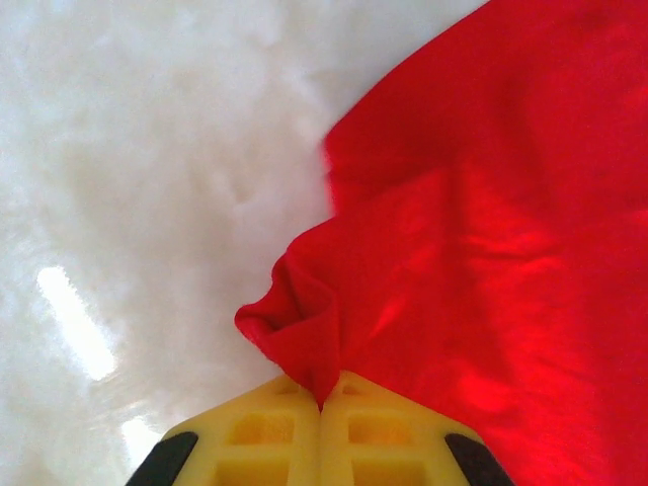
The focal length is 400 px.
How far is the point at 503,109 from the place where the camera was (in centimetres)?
13.4

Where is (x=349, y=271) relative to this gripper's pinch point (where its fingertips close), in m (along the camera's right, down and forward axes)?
(0.009, -0.027, 0.028)

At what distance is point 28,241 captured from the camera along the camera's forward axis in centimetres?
11.1

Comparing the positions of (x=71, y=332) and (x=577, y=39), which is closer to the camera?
(x=71, y=332)

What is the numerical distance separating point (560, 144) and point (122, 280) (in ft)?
0.494

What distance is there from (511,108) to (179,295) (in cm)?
12.5

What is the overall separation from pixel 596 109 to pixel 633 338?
0.272 feet

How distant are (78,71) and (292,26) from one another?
0.209 feet

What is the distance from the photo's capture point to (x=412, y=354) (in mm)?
128

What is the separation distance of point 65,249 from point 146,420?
56mm

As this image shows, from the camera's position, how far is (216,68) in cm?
11.9

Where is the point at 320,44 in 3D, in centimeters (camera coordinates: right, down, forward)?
(0.1, -6.4, 12.5)

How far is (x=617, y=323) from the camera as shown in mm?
141

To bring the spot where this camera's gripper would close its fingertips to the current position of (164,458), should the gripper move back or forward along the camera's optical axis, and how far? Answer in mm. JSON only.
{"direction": "back", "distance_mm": 36}

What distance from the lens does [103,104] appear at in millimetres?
113

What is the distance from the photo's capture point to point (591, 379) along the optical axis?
0.140 m

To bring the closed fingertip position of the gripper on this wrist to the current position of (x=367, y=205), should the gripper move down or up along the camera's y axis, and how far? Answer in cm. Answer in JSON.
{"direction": "up", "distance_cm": 4.7}

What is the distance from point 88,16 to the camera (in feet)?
0.365

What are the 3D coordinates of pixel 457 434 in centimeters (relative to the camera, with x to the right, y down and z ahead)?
(2.3, 3.0, 6.4)

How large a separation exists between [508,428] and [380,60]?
0.132 m

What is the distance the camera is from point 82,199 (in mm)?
113

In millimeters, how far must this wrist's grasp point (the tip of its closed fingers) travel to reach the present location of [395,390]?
42

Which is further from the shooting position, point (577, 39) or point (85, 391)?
point (577, 39)

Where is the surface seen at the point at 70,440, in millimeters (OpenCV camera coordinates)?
(-72, 57, 115)
